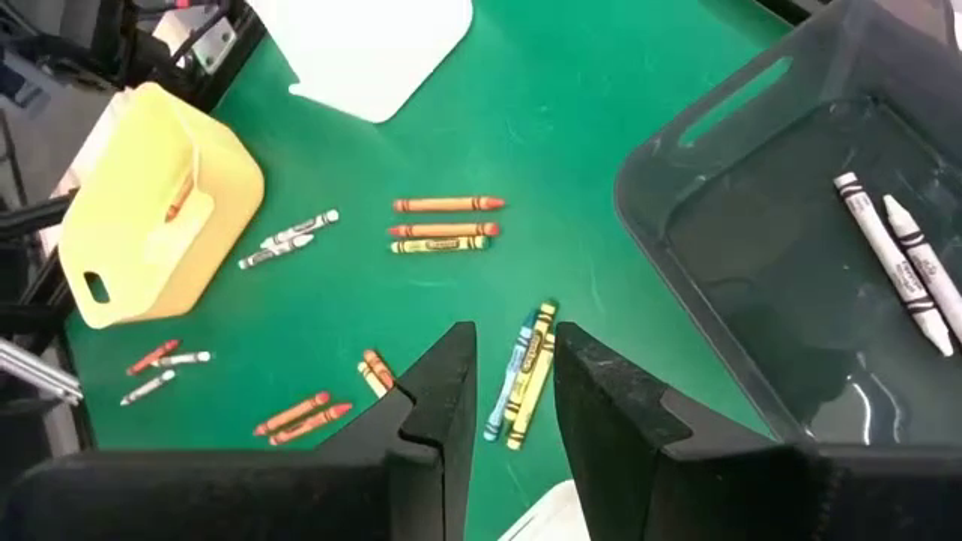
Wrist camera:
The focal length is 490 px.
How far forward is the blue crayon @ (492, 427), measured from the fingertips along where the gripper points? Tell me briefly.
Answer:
16.1 centimeters along the approach axis.
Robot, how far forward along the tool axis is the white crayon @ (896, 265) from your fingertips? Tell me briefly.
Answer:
Approximately 11.4 centimeters.
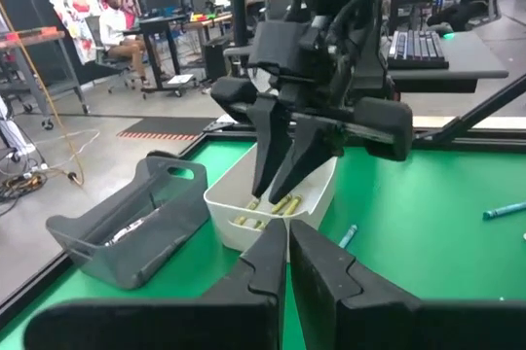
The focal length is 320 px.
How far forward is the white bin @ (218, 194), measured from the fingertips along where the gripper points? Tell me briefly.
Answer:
30.5 centimeters along the approach axis.
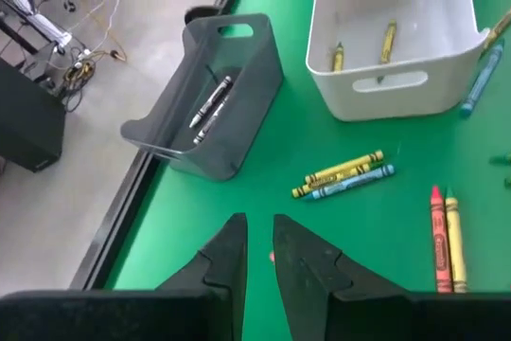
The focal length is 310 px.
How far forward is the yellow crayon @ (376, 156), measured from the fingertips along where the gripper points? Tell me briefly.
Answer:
18.4 centimeters along the approach axis.
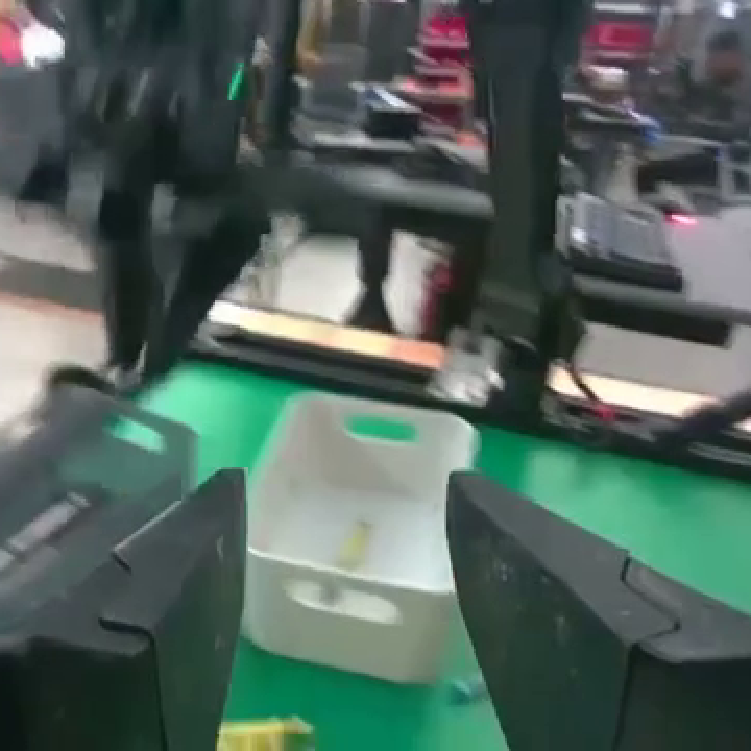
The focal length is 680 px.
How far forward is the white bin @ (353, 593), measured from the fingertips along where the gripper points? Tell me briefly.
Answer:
22.2 centimeters along the approach axis.
